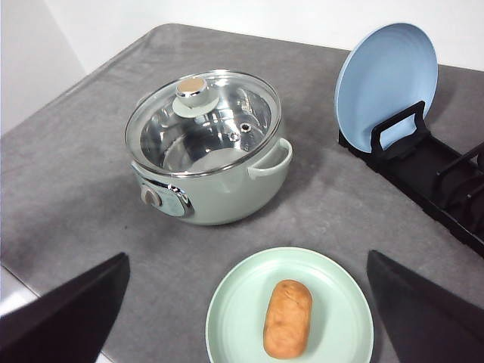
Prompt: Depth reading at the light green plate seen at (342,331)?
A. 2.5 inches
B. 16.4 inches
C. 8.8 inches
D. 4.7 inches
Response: B.

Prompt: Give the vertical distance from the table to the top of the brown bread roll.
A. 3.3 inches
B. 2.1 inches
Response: B.

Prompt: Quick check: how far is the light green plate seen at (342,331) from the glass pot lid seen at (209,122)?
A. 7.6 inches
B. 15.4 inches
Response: B.

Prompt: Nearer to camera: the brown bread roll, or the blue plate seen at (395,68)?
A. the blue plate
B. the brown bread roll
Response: B.

